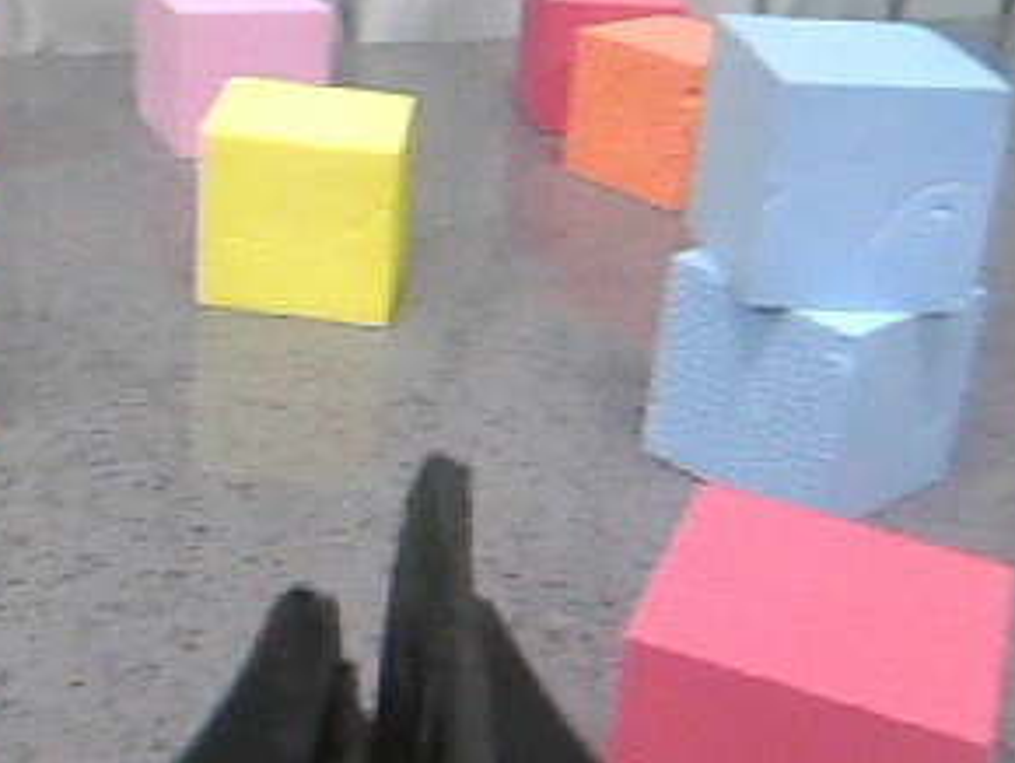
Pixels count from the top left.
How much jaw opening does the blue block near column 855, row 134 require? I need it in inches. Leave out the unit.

3.0

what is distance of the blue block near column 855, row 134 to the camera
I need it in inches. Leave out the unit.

16.5

